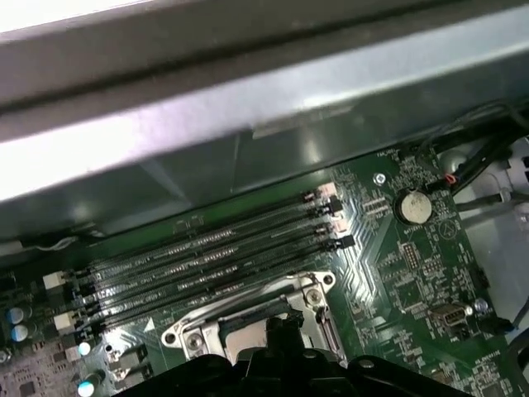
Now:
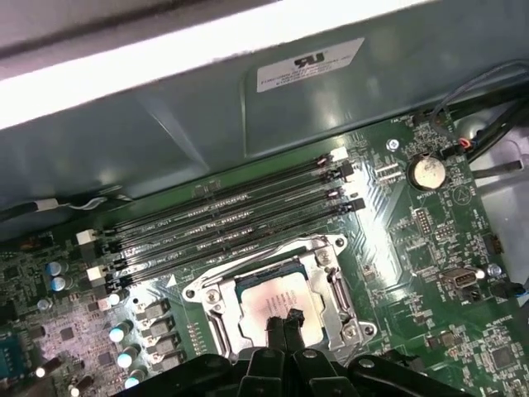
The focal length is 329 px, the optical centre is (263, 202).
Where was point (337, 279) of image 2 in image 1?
[326, 320]
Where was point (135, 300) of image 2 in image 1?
[109, 347]
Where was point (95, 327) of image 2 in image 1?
[61, 380]
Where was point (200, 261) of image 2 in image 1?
[181, 303]
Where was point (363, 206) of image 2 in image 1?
[352, 243]
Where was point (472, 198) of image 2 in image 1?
[457, 232]
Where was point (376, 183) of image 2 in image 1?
[364, 217]
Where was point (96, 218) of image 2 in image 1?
[66, 258]
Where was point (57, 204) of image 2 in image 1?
[22, 248]
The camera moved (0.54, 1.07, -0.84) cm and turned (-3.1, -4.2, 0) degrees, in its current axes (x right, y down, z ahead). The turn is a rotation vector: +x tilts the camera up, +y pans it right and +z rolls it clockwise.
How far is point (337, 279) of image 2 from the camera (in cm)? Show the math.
Match in image 1: (326, 320)
Lens distortion: small
Corrected for the turn = (326, 320) rotated by (3.1, 4.2, 0) degrees = (350, 302)
Disparity in y = 302 - 279 = 23 px
Pixels from centre = 302 - 202 = 100 px
Depth = (focal length * move down - pixels from centre * move ahead) / disparity = (329 * 1.07 - 100 * (-0.84)) / 23 = (352.03 - (-84)) / 23 = 436.03 / 23 = 19.0 cm
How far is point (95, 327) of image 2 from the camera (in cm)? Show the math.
Match in image 1: (61, 380)
Lens distortion: small
Corrected for the turn = (61, 380) rotated by (3.1, 4.2, 0) degrees = (98, 351)
Disparity in y = 351 - 327 = 24 px
Pixels from centre = 351 - 202 = 149 px
Depth = (focal length * move down - pixels from centre * move ahead) / disparity = (329 * 1.07 - 149 * (-0.84)) / 24 = (352.03 - (-125.16)) / 24 = 477.19 / 24 = 19.9 cm
